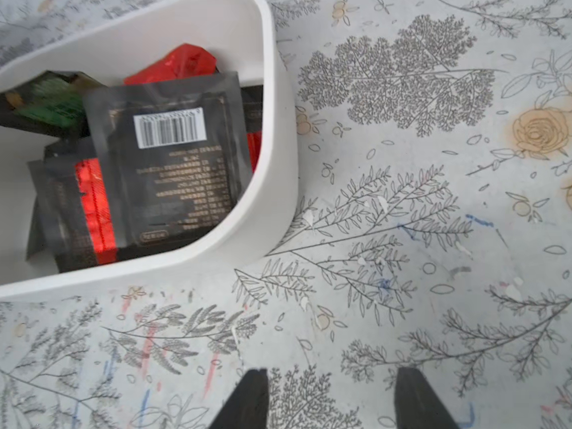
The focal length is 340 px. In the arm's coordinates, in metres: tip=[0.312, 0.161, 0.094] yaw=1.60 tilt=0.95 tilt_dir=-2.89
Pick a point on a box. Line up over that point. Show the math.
Box: at (279, 112)
Going straight down, the gripper lands at: (381, 380)
Offset right in the picture ≈ -0.032 m
Offset up in the picture ≈ 0.108 m
Picture right, in the arm's axes = (cos(yaw), sin(yaw)) = (cos(1.60), sin(1.60)) = (-0.029, 1.000)
Picture up, in the arm's axes = (-sin(yaw), cos(yaw)) = (-1.000, -0.029)
Move = offset right * picture right + offset up * picture up = -0.032 * (-0.029, 1.000) + 0.108 * (-1.000, -0.029) = (-0.107, -0.035) m
Goal = tip + move = (0.312, 0.161) + (-0.107, -0.035) = (0.205, 0.126) m
Length of the move = sqrt((-0.107)^2 + (-0.035)^2) = 0.113 m
Lined up to begin with (within 0.02 m)? 0.113 >= 0.02, so no
